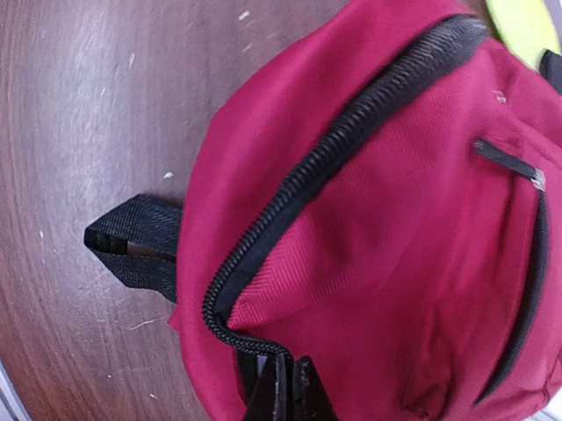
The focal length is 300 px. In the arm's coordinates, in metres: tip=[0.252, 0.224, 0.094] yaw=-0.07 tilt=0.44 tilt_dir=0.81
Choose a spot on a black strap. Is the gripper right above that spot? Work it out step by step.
Black strap: pixel (145, 221)
Spot straight below the gripper: (269, 330)
Error right in the image ≈ -0.054 m
Error up in the image ≈ 0.046 m
Image right, in the arm's axes = (cos(yaw), sin(yaw)) = (cos(-0.07), sin(-0.07)) = (0.998, -0.070)
Image up, in the arm's axes = (-sin(yaw), cos(yaw)) = (0.070, 0.998)
Move = error right × image right + error up × image up = -0.054 × (0.998, -0.070) + 0.046 × (0.070, 0.998) = (-0.051, 0.050) m
New position = tip + move = (0.252, 0.224) + (-0.051, 0.050) = (0.201, 0.274) m
Distance to move = √((-0.051)² + 0.050²) = 0.071 m
Lined up (within 0.02 m)? 0.071 ≥ 0.02, so no
